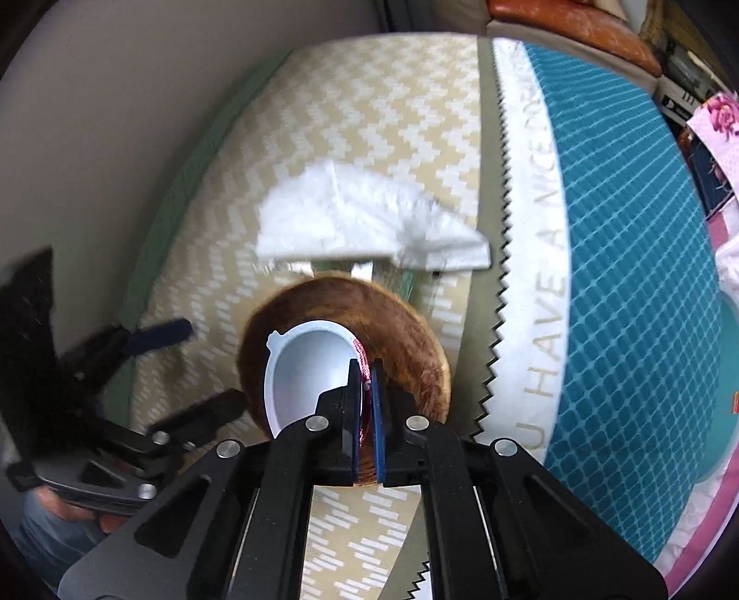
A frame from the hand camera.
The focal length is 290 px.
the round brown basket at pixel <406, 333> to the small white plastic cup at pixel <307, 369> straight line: 50 mm
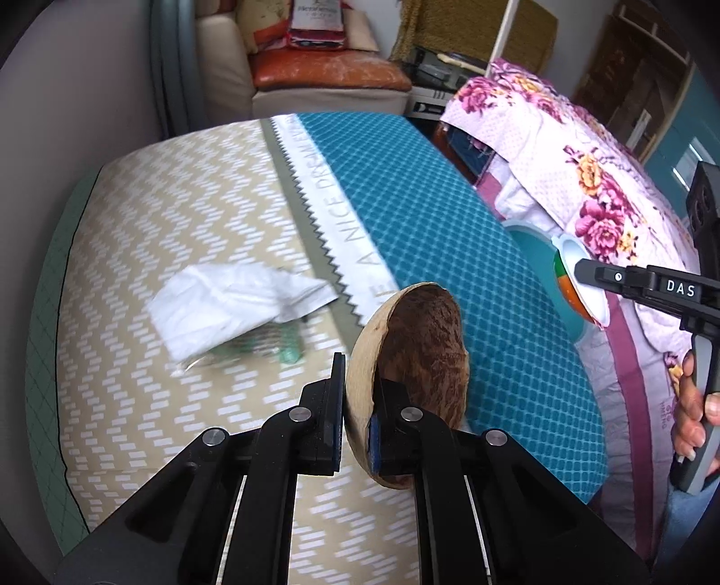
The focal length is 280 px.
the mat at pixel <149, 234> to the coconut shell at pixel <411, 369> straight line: 275 mm
